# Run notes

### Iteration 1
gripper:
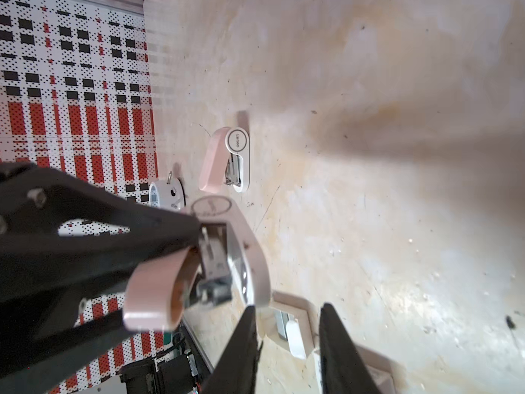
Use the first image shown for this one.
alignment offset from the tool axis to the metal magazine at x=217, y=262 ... left 0.027 metres, up 0.012 metres

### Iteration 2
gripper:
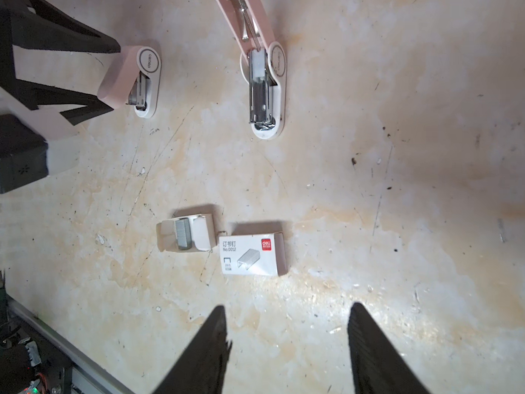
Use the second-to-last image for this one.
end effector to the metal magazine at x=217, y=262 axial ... 0.017 metres
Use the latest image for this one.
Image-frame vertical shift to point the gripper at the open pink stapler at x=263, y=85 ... up
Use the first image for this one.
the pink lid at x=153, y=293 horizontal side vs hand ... left
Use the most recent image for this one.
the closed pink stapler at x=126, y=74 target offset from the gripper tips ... left 0.151 metres, up 0.062 metres, forward 0.201 metres
